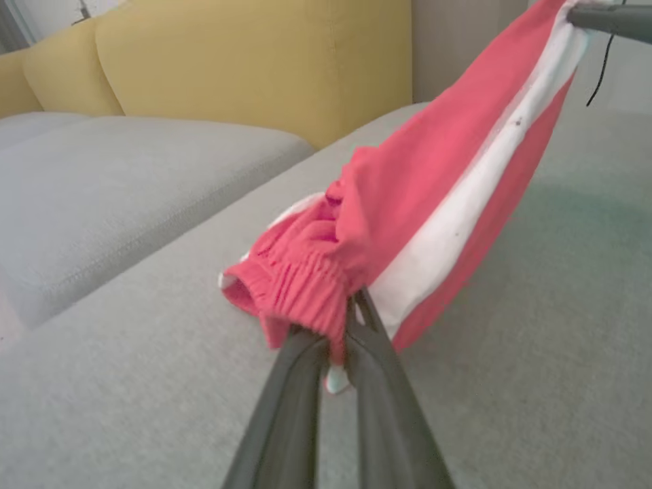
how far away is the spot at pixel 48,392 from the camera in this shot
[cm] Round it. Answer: 22 cm
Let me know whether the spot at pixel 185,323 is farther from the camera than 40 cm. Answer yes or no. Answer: no
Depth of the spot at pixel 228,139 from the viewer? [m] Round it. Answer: 0.70 m
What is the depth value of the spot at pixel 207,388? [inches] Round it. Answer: 8 in
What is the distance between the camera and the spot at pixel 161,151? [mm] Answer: 670 mm
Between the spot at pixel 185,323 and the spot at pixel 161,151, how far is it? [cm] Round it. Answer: 54 cm
